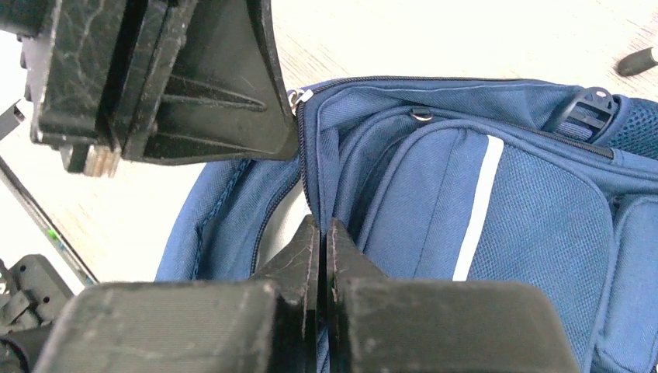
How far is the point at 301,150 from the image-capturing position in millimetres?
152

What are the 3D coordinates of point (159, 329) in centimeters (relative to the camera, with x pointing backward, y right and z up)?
(-3.1, -1.6, -1.3)

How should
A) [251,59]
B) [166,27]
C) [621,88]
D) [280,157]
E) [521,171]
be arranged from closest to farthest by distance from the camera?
1. [166,27]
2. [251,59]
3. [280,157]
4. [521,171]
5. [621,88]

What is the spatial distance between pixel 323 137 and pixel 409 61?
0.228 meters

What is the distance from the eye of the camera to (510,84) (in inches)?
7.82

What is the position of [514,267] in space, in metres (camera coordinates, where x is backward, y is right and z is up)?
(-0.180, 0.099, -0.043)

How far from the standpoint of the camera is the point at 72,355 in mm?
30

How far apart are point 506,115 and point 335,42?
21.1cm

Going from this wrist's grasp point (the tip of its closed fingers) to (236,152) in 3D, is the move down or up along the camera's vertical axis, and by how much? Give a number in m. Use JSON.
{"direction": "up", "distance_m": 0.031}

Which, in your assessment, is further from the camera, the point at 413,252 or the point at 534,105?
the point at 534,105

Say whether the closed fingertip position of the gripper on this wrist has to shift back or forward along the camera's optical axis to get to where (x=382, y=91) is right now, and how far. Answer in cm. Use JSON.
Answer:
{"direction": "forward", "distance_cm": 2.5}

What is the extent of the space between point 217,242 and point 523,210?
0.164 metres

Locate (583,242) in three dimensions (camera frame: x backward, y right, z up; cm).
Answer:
(-18.9, 14.4, -3.1)

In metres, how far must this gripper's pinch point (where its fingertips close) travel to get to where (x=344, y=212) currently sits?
0.016

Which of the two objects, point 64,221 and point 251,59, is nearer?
point 251,59

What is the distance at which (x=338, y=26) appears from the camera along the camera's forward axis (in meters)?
0.353

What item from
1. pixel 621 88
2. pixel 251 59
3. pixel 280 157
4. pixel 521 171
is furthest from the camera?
pixel 621 88

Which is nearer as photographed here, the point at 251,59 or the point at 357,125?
the point at 251,59

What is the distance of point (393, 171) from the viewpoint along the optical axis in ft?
0.549

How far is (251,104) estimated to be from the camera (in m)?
0.130

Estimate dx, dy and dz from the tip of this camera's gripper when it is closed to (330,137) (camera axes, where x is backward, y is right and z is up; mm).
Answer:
(-7, 3, 40)

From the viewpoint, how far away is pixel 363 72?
34.0 centimetres

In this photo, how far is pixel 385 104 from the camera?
0.180 meters

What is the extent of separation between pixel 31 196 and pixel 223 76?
35.1 cm

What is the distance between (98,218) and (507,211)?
358mm

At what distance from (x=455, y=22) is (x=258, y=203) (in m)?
0.302

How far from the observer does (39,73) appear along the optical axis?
78 mm
